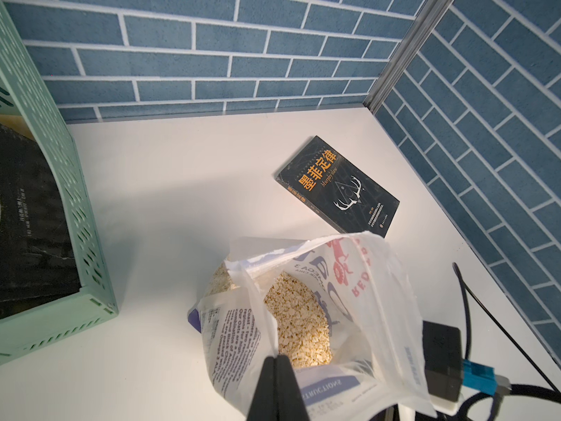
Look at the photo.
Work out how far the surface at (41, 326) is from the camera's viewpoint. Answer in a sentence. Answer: In camera coordinates, the surface at (41, 326) has a depth of 7.1 in.
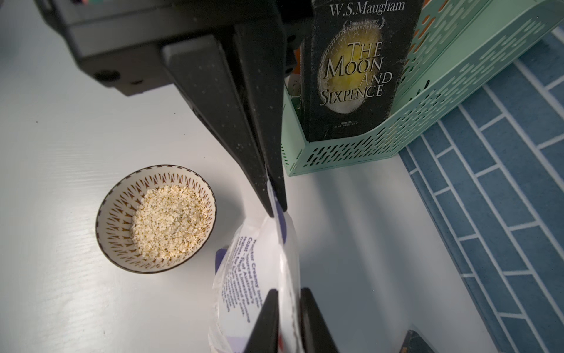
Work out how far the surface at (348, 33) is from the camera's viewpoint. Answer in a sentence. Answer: In camera coordinates, the surface at (348, 33) has a depth of 9.4 in.
